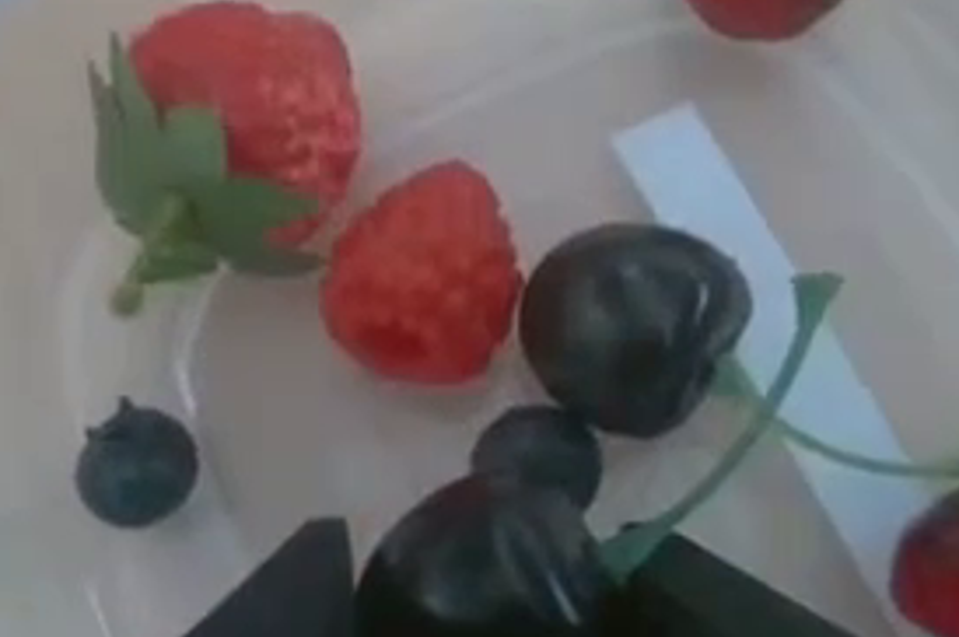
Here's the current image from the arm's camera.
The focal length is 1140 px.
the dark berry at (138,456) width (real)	14 mm
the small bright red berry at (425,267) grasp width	24 mm
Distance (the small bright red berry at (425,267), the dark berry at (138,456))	41 mm
